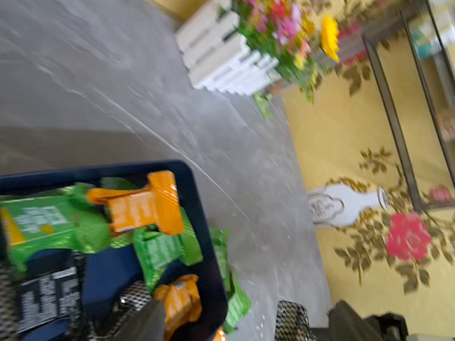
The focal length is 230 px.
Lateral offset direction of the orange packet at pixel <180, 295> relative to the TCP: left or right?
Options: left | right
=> left
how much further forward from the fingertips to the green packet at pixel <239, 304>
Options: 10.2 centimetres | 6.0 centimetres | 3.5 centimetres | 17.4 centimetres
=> 17.4 centimetres
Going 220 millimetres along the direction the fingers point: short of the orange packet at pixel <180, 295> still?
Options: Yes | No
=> No
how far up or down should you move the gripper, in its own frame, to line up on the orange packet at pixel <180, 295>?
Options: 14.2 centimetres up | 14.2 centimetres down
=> 14.2 centimetres down
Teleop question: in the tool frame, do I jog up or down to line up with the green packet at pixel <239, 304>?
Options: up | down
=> down
